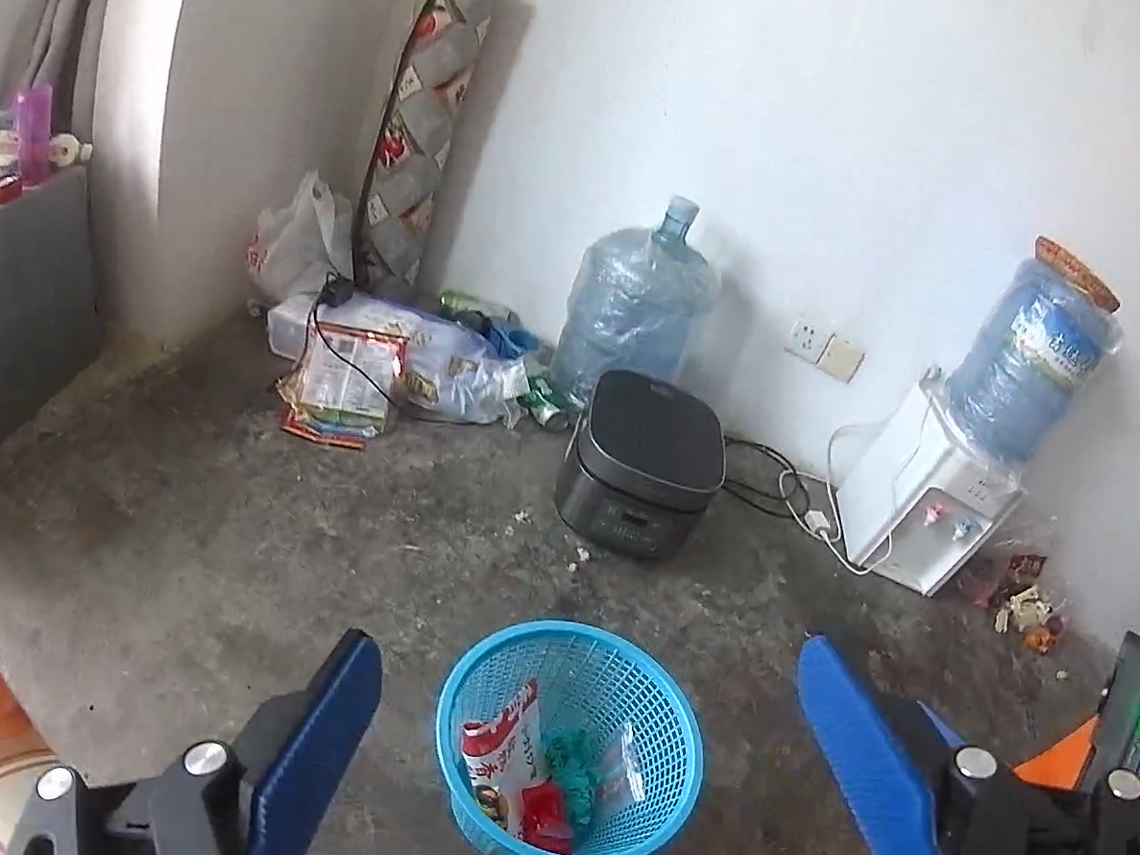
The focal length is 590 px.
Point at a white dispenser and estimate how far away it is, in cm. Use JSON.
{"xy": [929, 494], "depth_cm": 104.7}
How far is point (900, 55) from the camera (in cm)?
79.4
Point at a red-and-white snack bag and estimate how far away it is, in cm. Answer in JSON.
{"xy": [501, 747], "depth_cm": 54.7}
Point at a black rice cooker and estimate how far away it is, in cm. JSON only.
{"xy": [641, 465], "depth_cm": 86.1}
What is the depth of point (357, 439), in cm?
97.3
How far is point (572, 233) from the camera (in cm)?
122.2
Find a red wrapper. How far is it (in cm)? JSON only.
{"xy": [545, 815], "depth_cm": 58.0}
